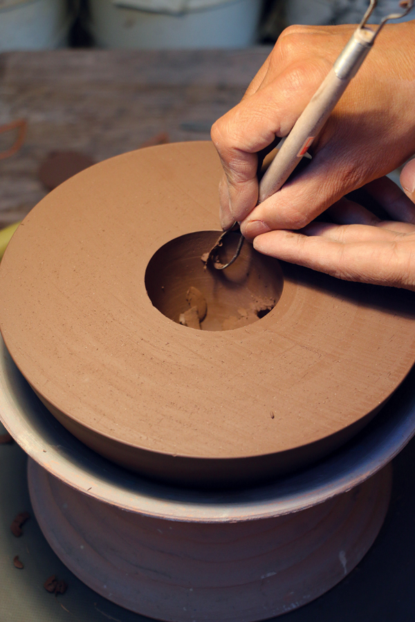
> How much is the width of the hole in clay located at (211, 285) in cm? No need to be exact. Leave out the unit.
9
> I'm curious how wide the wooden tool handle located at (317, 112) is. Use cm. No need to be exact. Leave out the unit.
1
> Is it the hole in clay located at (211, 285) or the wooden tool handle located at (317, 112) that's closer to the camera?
wooden tool handle
